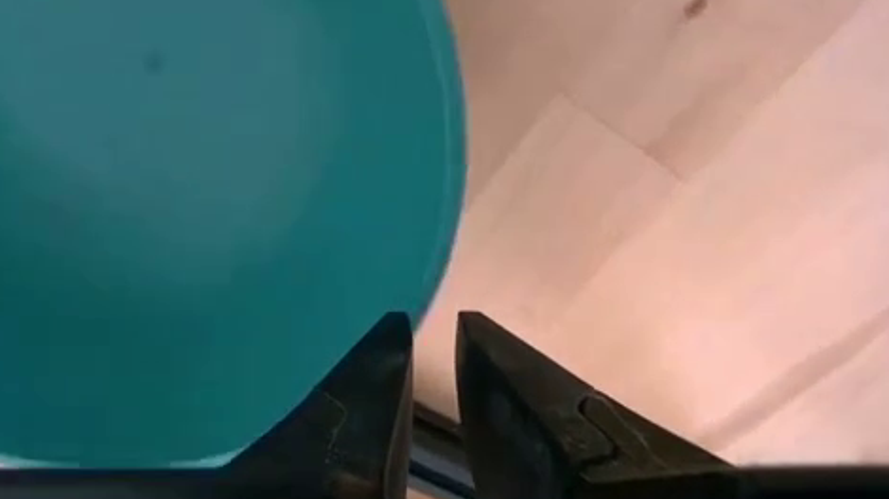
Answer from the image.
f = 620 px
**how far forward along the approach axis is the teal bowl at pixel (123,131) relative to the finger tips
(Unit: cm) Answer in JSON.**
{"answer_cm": 6.4}

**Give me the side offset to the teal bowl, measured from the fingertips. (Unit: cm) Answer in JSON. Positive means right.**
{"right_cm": -8.0}

